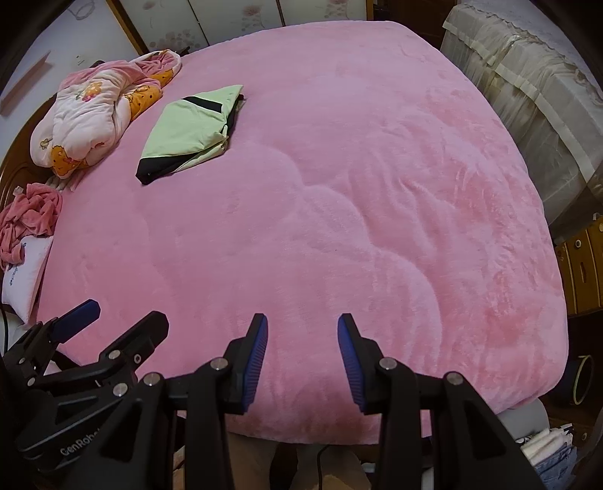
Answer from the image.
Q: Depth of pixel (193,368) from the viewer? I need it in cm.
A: 31.1 cm
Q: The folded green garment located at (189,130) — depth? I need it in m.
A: 0.469 m
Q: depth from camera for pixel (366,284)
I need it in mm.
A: 312 mm
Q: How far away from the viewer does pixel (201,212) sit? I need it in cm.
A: 40.3 cm
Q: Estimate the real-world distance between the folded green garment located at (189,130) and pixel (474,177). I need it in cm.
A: 64.6 cm
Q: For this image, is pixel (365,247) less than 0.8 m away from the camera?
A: Yes
